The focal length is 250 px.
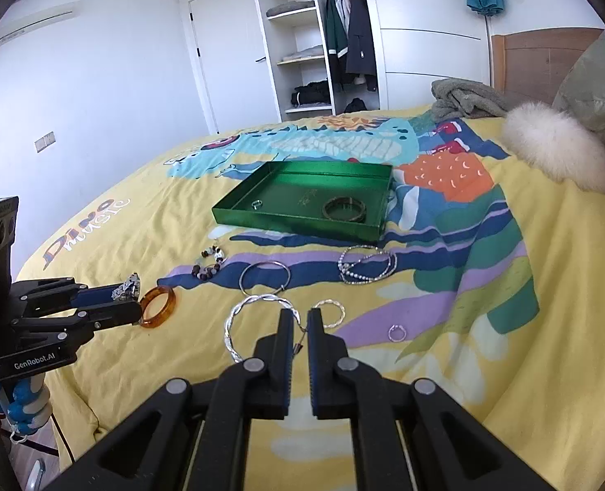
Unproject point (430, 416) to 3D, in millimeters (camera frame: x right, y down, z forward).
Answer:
(36, 47, 51)

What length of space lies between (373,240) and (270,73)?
5.351 ft

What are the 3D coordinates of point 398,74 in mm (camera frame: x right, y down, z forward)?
(585, -1045, 1190)

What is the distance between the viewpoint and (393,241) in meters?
0.334

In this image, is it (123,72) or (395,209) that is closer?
(395,209)

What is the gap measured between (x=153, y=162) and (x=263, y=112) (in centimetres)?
146.3

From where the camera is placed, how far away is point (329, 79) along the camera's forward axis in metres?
1.414

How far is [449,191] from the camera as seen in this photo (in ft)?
1.248

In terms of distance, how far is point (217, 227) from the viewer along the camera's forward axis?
45.4 centimetres

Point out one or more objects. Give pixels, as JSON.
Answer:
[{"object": "twisted silver hoop", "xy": [247, 321]}]

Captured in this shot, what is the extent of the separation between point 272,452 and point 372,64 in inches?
68.60

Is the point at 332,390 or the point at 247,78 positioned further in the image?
the point at 247,78

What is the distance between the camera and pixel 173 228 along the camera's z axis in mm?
486

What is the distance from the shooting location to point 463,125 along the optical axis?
1.867 ft

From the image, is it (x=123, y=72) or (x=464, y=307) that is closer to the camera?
(x=464, y=307)

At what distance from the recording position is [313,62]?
1.697 meters

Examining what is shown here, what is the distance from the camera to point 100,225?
59.7 centimetres

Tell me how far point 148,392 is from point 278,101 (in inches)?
70.85
